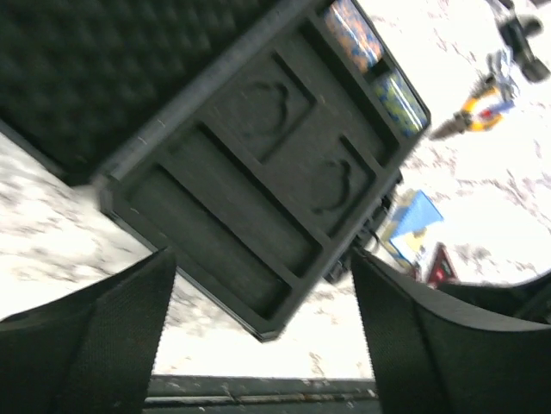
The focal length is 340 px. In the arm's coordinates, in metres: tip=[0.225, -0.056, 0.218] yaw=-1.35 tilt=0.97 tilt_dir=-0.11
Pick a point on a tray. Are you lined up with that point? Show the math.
Tray: at (259, 174)
Going straight down, the gripper lands at: (191, 235)
Error right in the picture ~ 0.060 m
Error up in the picture ~ 0.055 m
Picture right, in the arm's axes = (cos(yaw), sin(yaw)) = (cos(-1.35), sin(-1.35)) = (0.219, -0.976)
Picture up, in the arm's axes = (-sin(yaw), cos(yaw)) = (0.976, 0.219)
Move = error right * picture right + error up * picture up = 0.060 * (0.219, -0.976) + 0.055 * (0.976, 0.219) = (0.067, -0.047) m
New position = tip + move = (0.225, -0.056) + (0.067, -0.047) = (0.292, -0.103) m
Distance to move = sqrt(0.067**2 + (-0.047)**2) = 0.082 m
Lined up (within 0.02 m)? 0.082 >= 0.02, so no
